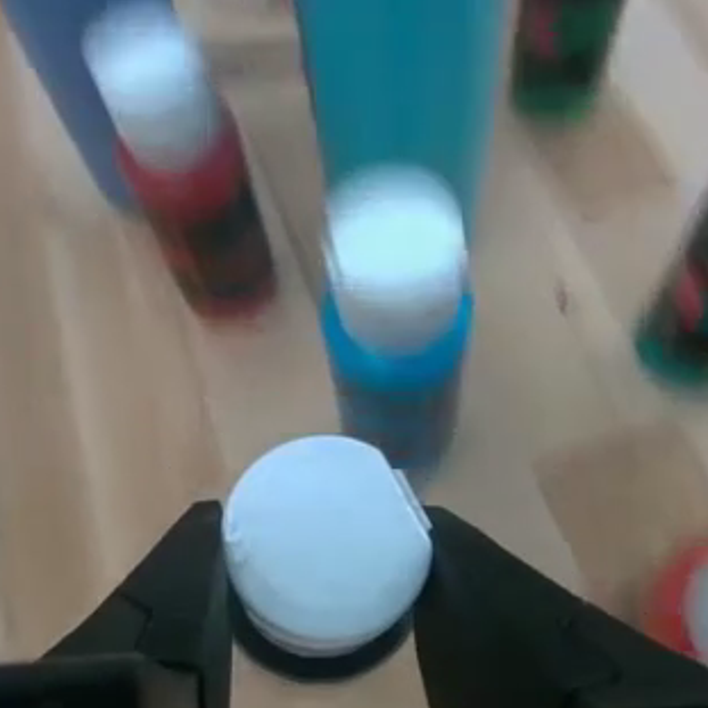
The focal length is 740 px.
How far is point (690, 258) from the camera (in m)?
0.19
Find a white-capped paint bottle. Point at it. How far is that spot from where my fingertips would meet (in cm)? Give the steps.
Where the fingertips would meet: at (353, 541), depth ≈ 11.0 cm
White-capped paint bottle: at (326, 549), depth ≈ 9.0 cm
Forward = object depth - fingertip depth = 9.0 - 11.0 = -2.0 cm
Right of the fingertips ≈ -0.5 cm
Down from the fingertips ≈ -0.2 cm
Distance = sqrt(forward^2 + right^2 + down^2) = sqrt((-2.0)^2 + (-0.5)^2 + (-0.2)^2) = 2.1 cm
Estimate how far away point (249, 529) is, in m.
0.09
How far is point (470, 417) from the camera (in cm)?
22.9
